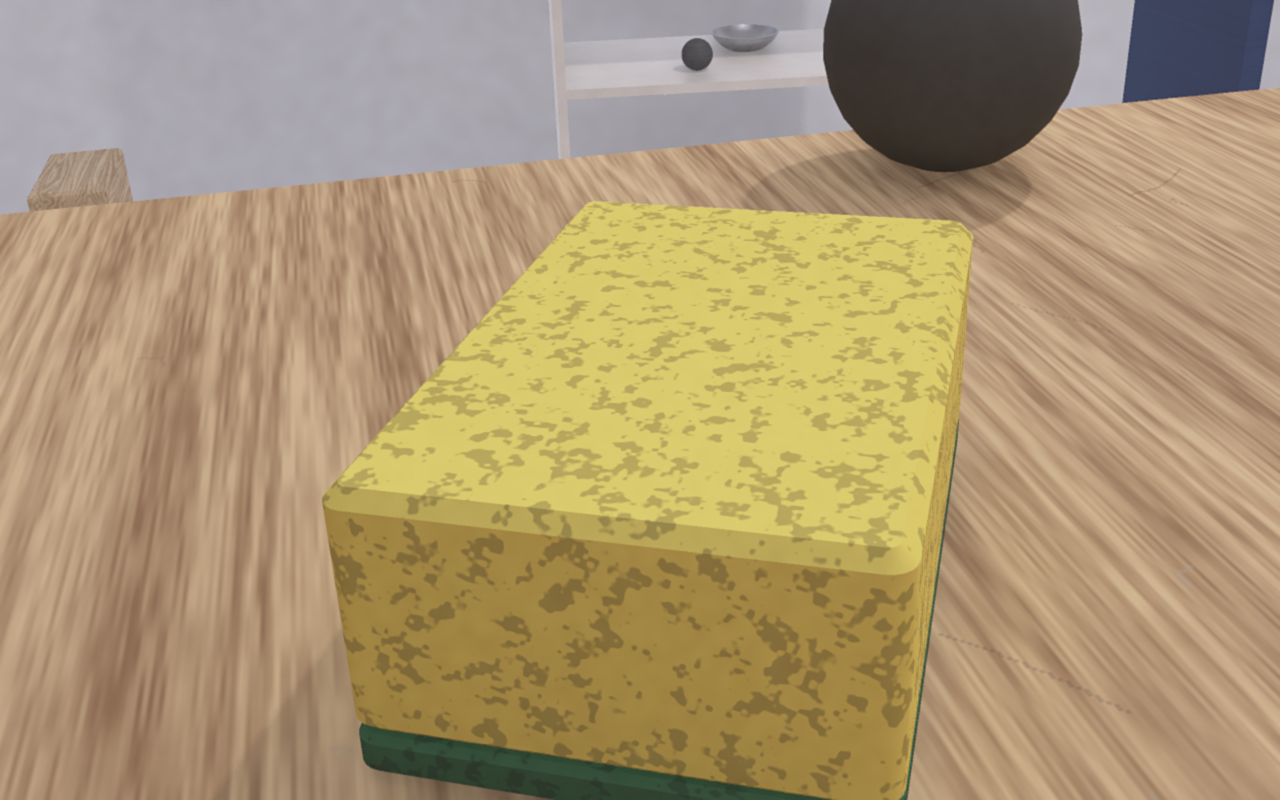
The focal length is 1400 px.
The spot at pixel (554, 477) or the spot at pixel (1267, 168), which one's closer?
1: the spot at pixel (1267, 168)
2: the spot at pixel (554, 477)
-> 2
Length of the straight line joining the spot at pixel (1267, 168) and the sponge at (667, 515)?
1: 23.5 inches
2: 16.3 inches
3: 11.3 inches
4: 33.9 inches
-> 3
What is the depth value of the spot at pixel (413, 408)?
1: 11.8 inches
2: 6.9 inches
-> 2
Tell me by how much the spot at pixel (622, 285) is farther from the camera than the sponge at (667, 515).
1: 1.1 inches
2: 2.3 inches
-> 2
